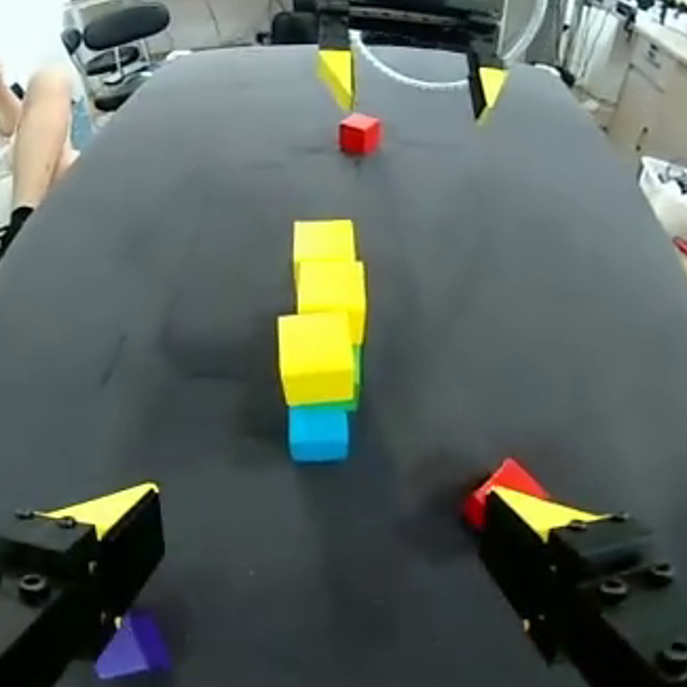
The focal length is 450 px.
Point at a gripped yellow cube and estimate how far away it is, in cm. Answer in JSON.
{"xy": [322, 237], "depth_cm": 22.4}
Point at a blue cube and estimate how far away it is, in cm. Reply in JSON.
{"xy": [316, 436], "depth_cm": 22.4}
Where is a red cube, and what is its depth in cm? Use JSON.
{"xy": [358, 132], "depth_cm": 40.8}
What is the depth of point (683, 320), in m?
0.297
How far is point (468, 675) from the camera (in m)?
0.171
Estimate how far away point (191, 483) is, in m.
0.241
